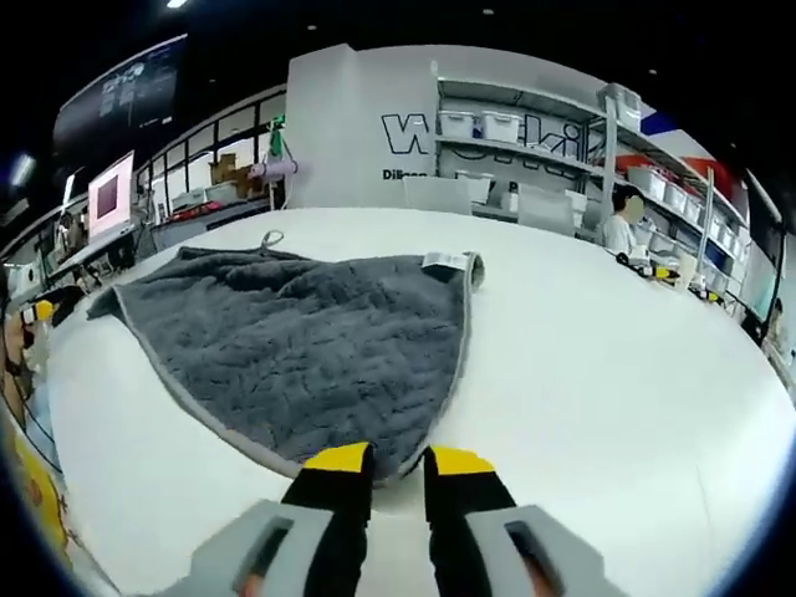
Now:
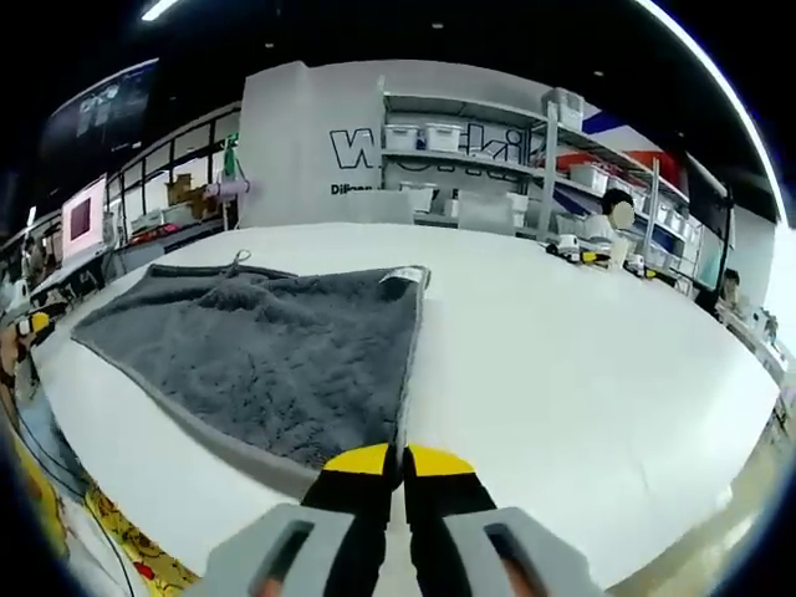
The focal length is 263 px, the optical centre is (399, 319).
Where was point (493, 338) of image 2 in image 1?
[597, 384]
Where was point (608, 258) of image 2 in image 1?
[678, 275]
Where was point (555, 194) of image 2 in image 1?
[614, 196]
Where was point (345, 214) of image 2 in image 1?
[399, 200]
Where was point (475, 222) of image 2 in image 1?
[534, 218]
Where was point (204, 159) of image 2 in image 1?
[250, 141]
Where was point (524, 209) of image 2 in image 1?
[583, 209]
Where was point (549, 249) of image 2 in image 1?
[618, 258]
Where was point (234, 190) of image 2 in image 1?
[281, 171]
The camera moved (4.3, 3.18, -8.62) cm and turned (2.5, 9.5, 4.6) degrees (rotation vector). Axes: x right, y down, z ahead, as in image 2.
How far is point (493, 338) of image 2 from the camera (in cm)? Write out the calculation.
In image 1: (597, 384)
Lens distortion: too large to triangulate
Estimated depth ≈ 29.8 cm
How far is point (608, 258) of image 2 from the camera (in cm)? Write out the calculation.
In image 1: (678, 275)
Lens distortion: too large to triangulate
Estimated depth ≈ 69.4 cm
